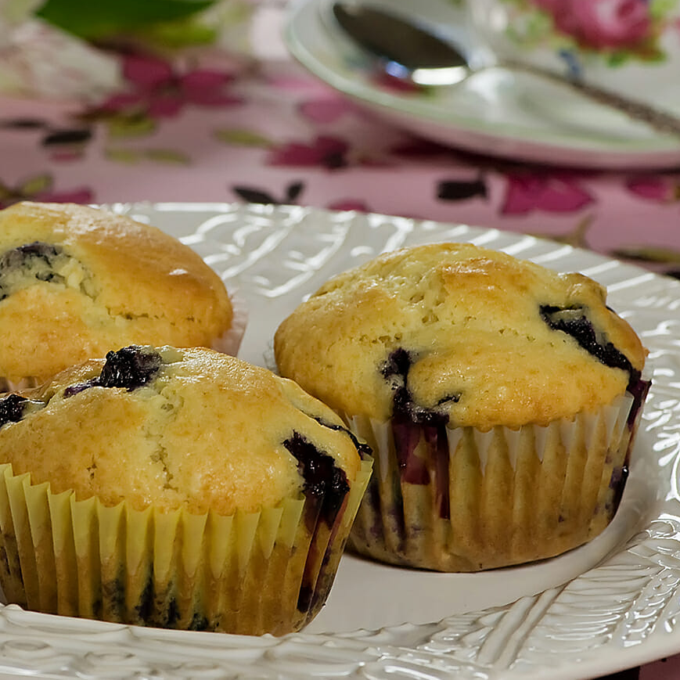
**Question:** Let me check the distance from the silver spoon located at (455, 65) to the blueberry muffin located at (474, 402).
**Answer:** 18.6 centimetres

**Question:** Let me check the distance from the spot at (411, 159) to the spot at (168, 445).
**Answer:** 18.6 centimetres

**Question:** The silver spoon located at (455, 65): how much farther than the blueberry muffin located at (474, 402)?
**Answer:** 17.4 centimetres

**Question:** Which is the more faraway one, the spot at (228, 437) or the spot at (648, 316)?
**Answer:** The spot at (648, 316)

